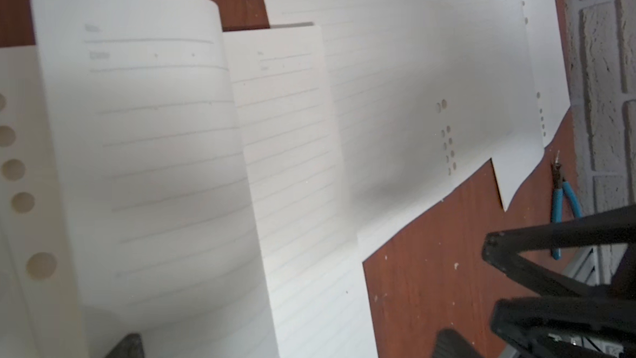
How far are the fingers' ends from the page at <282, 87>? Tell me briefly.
The page at <282, 87> lies roughly 0.107 m from the fingertips.
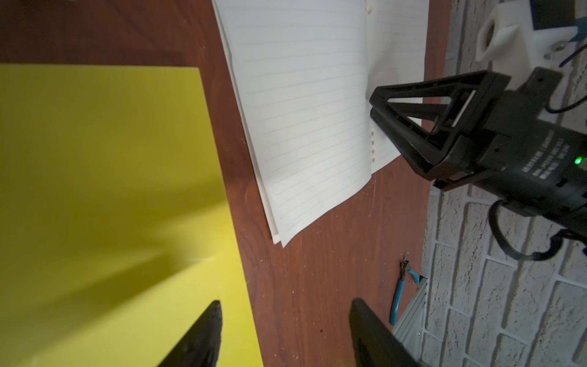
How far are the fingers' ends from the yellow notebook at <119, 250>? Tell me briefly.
The yellow notebook at <119, 250> lies roughly 0.082 m from the fingertips.
